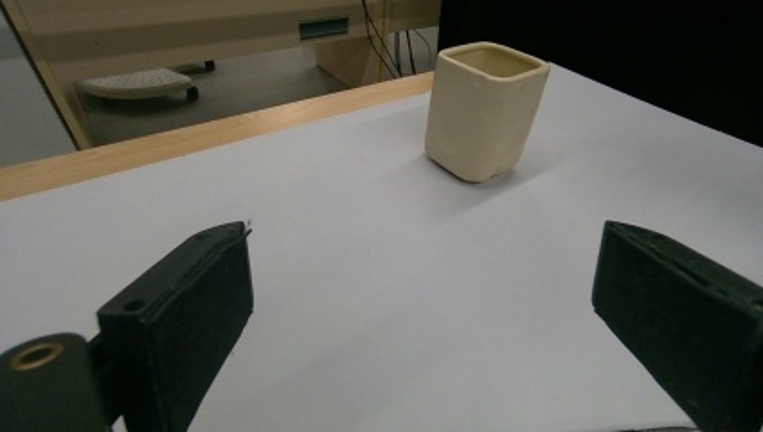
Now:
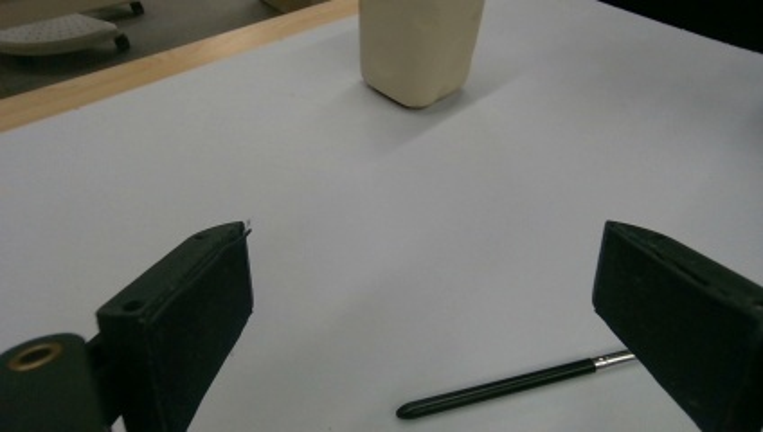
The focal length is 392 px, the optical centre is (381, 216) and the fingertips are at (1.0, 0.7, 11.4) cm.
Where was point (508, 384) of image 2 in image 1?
out of view
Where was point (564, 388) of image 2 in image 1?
out of view
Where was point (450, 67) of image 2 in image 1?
[506, 150]
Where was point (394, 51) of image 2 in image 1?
[459, 132]
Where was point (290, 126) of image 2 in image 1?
[358, 188]
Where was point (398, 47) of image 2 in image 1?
[463, 130]
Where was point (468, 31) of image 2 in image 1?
[525, 121]
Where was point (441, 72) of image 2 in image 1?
[498, 153]
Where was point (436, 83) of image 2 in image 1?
[492, 162]
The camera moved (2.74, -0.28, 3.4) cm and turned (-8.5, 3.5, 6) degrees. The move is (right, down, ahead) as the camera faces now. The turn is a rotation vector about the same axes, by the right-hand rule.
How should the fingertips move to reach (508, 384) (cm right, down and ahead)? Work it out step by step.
Match in image 1: out of view, so can't triangulate
Estimated depth: about 19.4 cm
Right of the camera = (x - centre x) * depth / focal length = (508 - 381) * 19.4 / 392 = 6.3 cm
Down from the camera = (y - centre y) * depth / focal length = (384 - 216) * 19.4 / 392 = 8.3 cm
Offset = (right, down, depth) - fingertips = (6.3, 8.3, 19.4) - (1.0, 0.7, 11.4) = (5.3, 7.6, 8.0) cm
Between the fingers? no
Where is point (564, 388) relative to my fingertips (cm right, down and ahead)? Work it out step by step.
Match in image 1: out of view, so can't triangulate
Estimated depth: about 19.5 cm
Right of the camera: about 9.2 cm
Down from the camera: about 8.7 cm
Offset = (right, down, depth) - fingertips = (9.2, 8.7, 19.5) - (1.0, 0.7, 11.4) = (8.2, 8.0, 8.1) cm
Between the fingers? no
